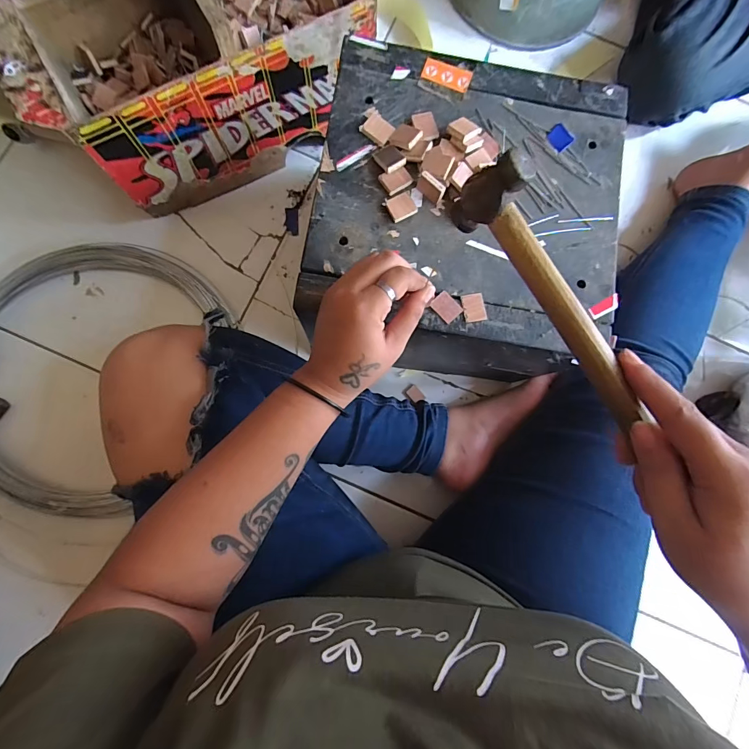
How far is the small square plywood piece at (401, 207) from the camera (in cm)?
34.3
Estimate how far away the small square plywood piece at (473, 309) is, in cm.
33.7
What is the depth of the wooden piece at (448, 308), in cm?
33.6
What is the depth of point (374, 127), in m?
0.350
